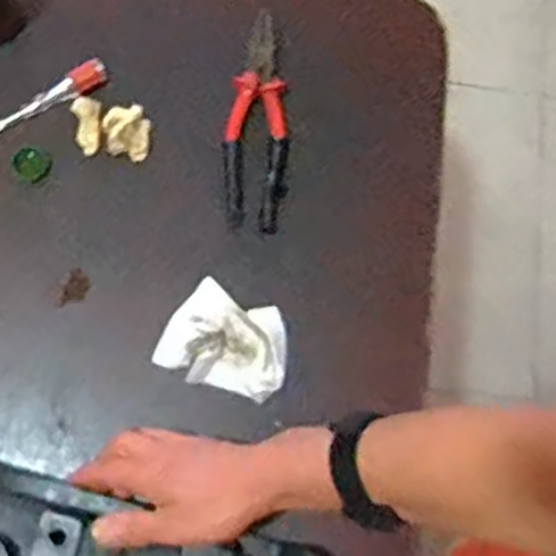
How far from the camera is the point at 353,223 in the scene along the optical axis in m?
0.76

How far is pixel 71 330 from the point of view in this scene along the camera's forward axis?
2.370ft

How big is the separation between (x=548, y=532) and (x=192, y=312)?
326 mm

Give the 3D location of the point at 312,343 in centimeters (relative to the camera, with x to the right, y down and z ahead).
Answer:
(2.7, 5.3, 73.6)

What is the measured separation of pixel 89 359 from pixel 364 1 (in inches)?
16.64

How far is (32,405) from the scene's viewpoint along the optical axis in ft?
2.26

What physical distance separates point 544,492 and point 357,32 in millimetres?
472

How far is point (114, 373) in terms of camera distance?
71.9 centimetres

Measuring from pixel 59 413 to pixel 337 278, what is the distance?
257mm

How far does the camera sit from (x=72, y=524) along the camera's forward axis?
0.64 m

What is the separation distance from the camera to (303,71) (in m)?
0.76

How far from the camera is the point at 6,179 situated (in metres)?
0.74

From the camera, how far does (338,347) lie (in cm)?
73.6

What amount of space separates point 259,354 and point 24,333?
19.7 cm

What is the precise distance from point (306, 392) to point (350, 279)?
0.10 metres

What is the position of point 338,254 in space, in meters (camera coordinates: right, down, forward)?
(0.052, -0.023, 0.749)

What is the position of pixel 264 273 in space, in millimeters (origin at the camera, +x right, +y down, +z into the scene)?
(-13, -6, 740)

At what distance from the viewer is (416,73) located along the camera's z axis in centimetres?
80.7
